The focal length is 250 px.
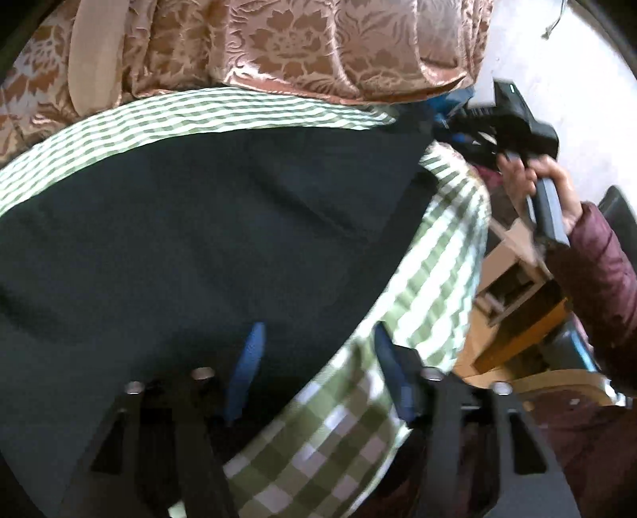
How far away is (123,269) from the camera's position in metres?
0.116

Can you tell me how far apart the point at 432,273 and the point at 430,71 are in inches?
24.45

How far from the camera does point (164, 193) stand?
0.520 feet

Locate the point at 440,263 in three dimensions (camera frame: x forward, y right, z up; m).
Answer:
(0.223, 0.121, 0.002)

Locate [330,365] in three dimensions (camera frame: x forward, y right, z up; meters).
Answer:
(0.129, 0.007, -0.055)

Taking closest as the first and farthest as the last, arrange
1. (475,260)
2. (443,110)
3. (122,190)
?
(122,190), (475,260), (443,110)

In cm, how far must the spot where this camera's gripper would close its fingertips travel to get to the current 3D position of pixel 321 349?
1.2

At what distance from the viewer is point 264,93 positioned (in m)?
0.404

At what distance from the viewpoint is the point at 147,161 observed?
17.1 centimetres

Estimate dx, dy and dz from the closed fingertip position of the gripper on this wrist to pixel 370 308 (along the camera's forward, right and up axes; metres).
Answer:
(0.030, 0.035, 0.007)

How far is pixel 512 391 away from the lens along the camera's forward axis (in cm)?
5.9

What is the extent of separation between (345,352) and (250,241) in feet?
0.305

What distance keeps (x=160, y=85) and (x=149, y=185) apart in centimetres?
35.3

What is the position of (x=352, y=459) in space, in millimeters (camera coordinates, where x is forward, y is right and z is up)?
(99, 18, -101)

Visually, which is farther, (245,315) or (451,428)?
(245,315)

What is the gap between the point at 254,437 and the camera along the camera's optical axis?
0.093 meters

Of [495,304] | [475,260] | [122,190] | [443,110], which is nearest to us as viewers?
[122,190]

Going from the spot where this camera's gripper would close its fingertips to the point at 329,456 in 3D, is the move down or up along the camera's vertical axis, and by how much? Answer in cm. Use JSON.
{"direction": "down", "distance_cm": 6.1}

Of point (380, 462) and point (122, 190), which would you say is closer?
point (380, 462)

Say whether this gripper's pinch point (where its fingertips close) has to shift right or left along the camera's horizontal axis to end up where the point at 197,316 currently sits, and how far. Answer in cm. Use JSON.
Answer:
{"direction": "left", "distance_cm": 6.4}

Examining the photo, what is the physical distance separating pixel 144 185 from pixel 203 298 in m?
0.119

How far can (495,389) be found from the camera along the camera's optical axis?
0.207 feet

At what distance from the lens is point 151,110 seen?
25.0 cm

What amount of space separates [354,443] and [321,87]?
2.001 ft

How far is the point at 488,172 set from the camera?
605 millimetres

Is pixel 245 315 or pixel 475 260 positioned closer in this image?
pixel 245 315

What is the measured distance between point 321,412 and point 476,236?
0.342 m
